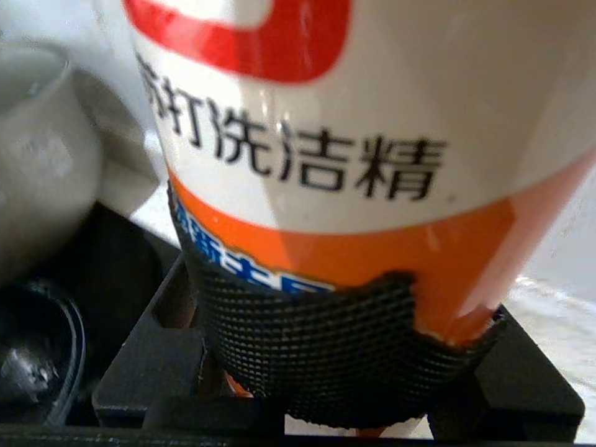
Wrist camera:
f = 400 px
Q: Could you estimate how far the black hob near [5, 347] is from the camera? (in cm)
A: The black hob near [5, 347] sits about 26.2 cm away.
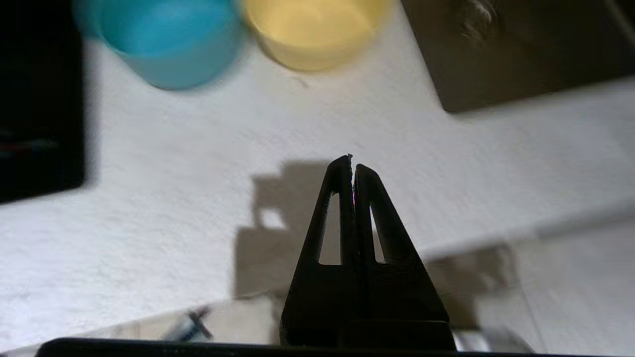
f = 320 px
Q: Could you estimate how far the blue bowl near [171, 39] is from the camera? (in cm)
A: The blue bowl near [171, 39] sits about 30.4 cm away.
